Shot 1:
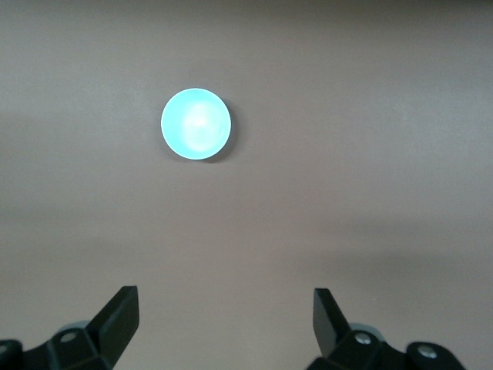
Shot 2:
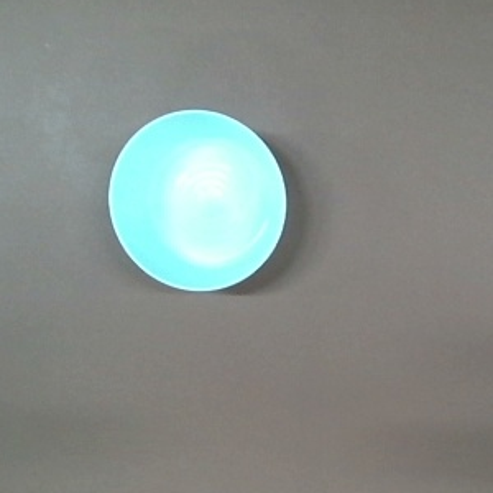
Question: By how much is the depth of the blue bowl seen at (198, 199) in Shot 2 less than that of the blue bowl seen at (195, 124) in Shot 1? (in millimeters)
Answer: 84

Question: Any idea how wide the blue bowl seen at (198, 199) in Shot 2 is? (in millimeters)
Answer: 124

